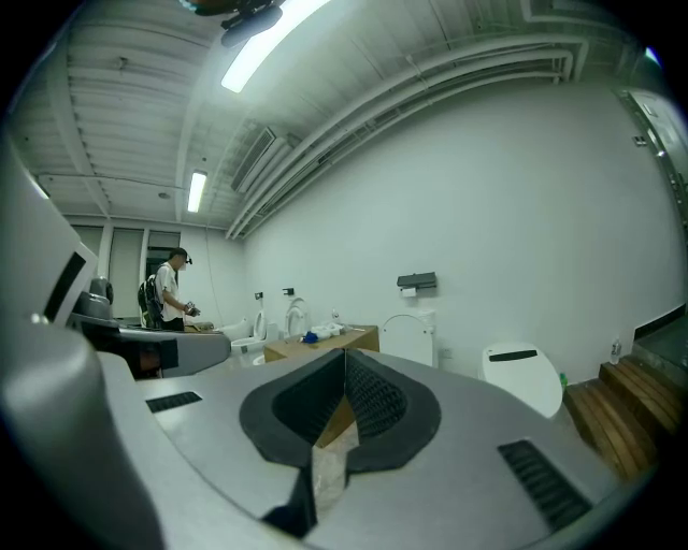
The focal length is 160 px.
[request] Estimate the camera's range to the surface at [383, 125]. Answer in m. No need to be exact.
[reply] approximately 1.3 m
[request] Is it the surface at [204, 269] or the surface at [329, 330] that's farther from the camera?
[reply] the surface at [204, 269]
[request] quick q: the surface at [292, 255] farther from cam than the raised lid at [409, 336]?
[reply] yep
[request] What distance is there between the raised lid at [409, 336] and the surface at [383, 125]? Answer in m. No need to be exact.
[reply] approximately 1.9 m
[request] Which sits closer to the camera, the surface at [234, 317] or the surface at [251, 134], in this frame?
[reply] the surface at [251, 134]
